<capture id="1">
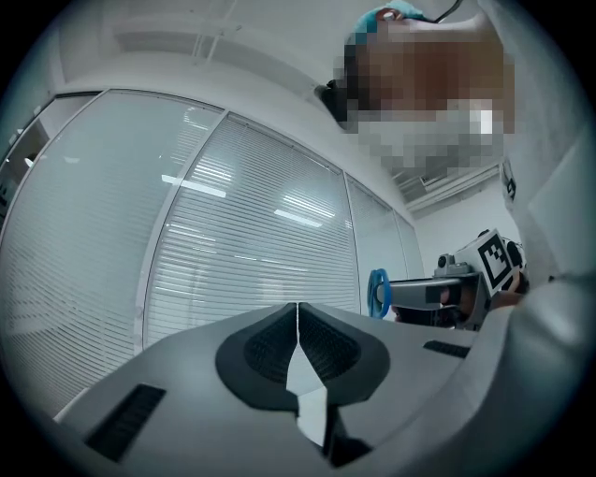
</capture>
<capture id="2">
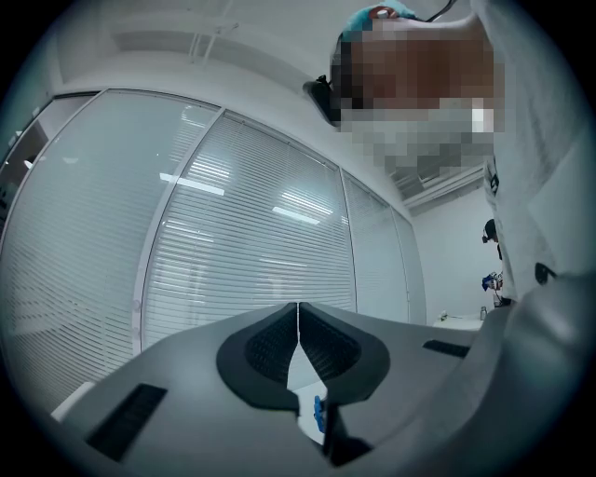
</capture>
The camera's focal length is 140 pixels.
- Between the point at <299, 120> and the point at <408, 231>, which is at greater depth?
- Out of the point at <299, 120> and the point at <408, 231>, the one further from the camera is the point at <408, 231>.
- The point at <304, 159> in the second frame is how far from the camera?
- From the lens, the point at <304, 159> in the second frame is about 103.3 cm away.
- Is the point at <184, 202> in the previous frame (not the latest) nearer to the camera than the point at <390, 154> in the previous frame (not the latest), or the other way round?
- For the point at <390, 154> in the previous frame (not the latest) versus the point at <184, 202> in the previous frame (not the latest), closer to the camera is the point at <184, 202> in the previous frame (not the latest).
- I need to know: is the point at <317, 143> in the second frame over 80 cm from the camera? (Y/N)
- Y
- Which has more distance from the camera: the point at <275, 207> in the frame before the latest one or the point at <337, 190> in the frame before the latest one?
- Of the point at <337, 190> in the frame before the latest one and the point at <275, 207> in the frame before the latest one, the one sitting further away is the point at <337, 190> in the frame before the latest one.
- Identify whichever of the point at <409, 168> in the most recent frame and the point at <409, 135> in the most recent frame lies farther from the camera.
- When the point at <409, 168> in the most recent frame and the point at <409, 135> in the most recent frame are compared by camera distance, the farther is the point at <409, 168> in the most recent frame.
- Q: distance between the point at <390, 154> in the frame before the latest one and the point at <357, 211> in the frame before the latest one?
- The real-world distance between the point at <390, 154> in the frame before the latest one and the point at <357, 211> in the frame before the latest one is approximately 210.6 cm.
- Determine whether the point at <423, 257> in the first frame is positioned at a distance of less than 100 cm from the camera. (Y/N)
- N
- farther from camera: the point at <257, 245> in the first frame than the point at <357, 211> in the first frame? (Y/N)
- N
